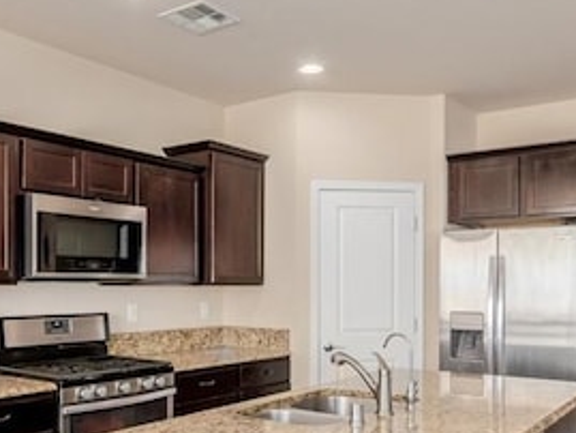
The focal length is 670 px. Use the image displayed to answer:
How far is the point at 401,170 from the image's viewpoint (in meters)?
5.04

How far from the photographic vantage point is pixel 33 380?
10.1ft

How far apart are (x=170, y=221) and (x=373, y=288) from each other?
160 cm

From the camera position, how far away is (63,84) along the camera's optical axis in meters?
4.03

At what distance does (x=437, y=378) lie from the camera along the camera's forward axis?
3137 millimetres

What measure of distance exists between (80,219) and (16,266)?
0.45 m

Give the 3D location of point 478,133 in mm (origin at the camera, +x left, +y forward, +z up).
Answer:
(-1521, 5657, 638)

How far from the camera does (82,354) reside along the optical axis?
3856 millimetres

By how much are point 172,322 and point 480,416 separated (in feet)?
9.28

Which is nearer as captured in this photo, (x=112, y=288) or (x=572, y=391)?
(x=572, y=391)

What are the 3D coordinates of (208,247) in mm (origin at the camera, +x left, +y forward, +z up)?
(541, 4479, -220)

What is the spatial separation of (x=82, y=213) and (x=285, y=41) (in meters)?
1.51

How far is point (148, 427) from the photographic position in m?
1.98

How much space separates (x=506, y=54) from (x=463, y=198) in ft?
3.69

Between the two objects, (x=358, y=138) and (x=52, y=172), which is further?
(x=358, y=138)

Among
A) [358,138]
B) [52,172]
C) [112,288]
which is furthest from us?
[358,138]

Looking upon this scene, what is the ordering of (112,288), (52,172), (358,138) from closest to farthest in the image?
(52,172), (112,288), (358,138)

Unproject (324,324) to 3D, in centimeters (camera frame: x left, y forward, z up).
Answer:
(-25, 480, -79)

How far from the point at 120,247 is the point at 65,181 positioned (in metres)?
0.51

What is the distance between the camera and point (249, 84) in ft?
15.8

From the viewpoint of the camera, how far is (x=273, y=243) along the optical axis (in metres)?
4.99

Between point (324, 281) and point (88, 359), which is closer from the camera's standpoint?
point (88, 359)

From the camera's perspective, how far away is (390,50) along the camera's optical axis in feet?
13.6
